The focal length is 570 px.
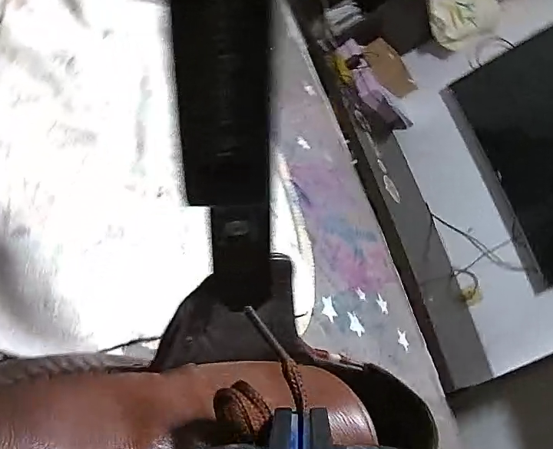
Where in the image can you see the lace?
(292, 376)

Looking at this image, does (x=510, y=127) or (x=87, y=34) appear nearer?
(x=87, y=34)

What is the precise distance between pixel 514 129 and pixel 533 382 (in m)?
1.066

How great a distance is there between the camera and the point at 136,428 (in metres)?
0.166

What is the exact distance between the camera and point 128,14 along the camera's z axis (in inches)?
16.64

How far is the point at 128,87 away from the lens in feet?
1.232

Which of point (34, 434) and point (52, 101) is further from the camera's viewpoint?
point (52, 101)

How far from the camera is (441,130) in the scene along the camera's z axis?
2.510m

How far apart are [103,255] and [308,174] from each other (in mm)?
312

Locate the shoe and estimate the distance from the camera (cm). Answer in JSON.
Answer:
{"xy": [34, 438], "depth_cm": 14.6}

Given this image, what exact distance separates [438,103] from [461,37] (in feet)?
1.086

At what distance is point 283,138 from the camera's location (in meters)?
0.553

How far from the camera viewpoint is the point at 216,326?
0.694ft

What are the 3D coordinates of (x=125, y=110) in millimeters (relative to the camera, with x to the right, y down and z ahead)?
(-98, -75, 358)

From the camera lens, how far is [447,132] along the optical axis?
8.187ft

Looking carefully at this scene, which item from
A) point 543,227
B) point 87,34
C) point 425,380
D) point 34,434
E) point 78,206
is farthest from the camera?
point 543,227

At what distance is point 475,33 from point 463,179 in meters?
0.691

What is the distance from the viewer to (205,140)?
0.430 ft

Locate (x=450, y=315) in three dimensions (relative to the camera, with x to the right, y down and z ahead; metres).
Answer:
(0.647, 0.334, 2.041)
